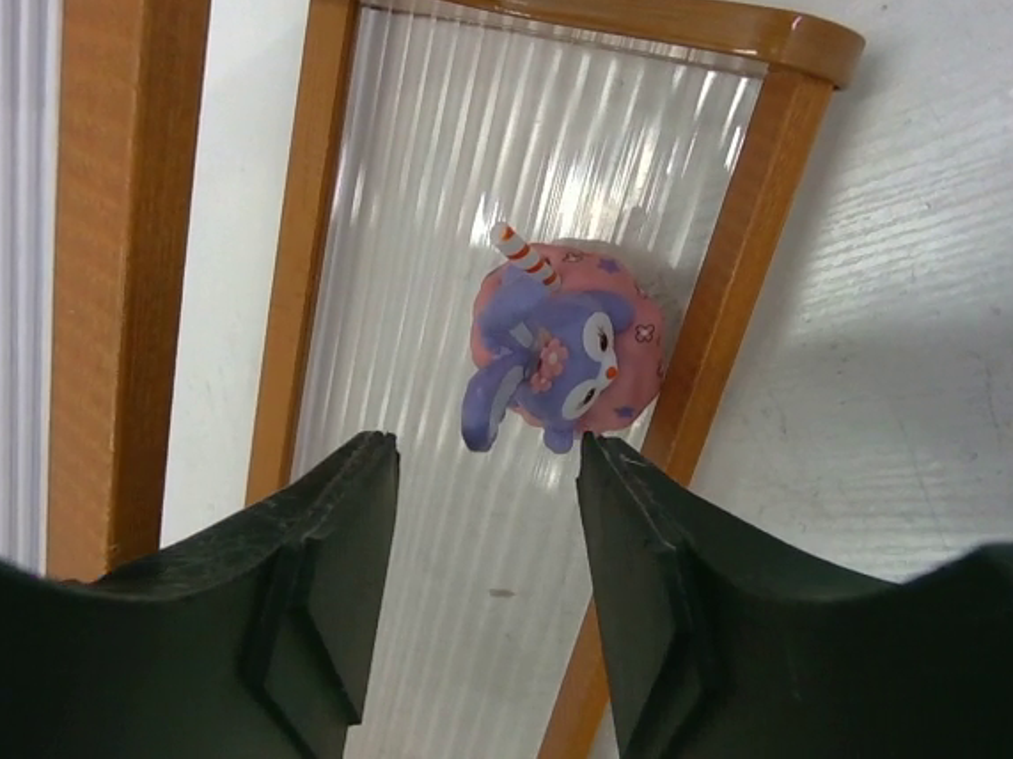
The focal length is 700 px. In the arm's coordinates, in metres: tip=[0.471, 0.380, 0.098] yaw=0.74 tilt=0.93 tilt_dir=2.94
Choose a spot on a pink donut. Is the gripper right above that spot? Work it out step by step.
Pink donut: pixel (584, 270)
Spot straight below the gripper: (551, 393)
Gap right in the image: about -0.002 m
Gap up in the image: about 0.029 m
Image right, in the arm's axes = (cos(yaw), sin(yaw)) = (cos(0.74), sin(0.74)) = (0.738, 0.674)
Image up, in the arm's axes = (-sin(yaw), cos(yaw)) = (-0.674, 0.738)
Move = gap right * image right + gap up * image up = -0.002 * (0.738, 0.674) + 0.029 * (-0.674, 0.738) = (-0.021, 0.020) m
Target = tip + move = (0.471, 0.380) + (-0.021, 0.020) = (0.450, 0.400) m
Distance to move = sqrt((-0.021)^2 + 0.020^2) = 0.029 m
Lined up (within 0.02 m)? 0.029 >= 0.02, so no
